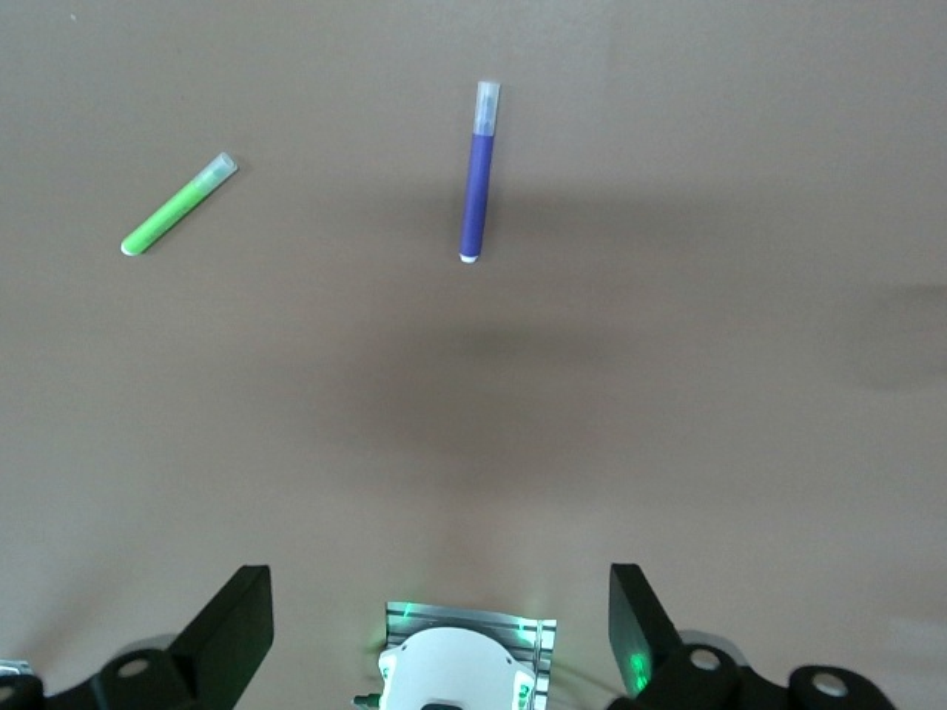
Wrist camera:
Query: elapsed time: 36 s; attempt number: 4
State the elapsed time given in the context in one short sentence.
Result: The elapsed time is 36 s.
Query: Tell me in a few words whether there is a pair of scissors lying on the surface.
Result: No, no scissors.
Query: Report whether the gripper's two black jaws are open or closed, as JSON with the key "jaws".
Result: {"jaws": "open"}
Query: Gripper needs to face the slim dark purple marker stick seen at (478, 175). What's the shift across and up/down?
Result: Right: 10 mm, then up: 177 mm.
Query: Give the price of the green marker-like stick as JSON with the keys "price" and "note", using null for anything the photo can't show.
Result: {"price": null, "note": "can't tell from the photo"}
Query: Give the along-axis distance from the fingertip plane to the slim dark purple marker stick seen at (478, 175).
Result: 279 mm.
